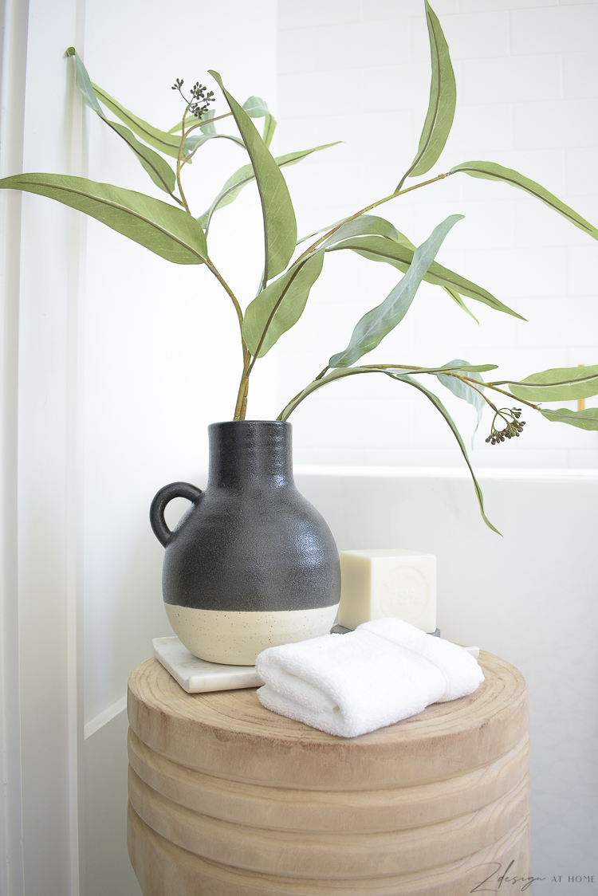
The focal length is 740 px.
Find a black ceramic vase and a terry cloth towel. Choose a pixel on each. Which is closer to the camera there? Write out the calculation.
Black ceramic vase: at (246, 551), depth ≈ 58.7 cm
Terry cloth towel: at (363, 677), depth ≈ 50.7 cm
Compare the depths: 50.7 < 58.7
Answer: terry cloth towel
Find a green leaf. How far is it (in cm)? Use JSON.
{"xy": [402, 379], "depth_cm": 66.3}
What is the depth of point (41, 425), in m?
0.621
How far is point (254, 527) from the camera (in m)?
0.598
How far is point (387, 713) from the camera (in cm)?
49.7
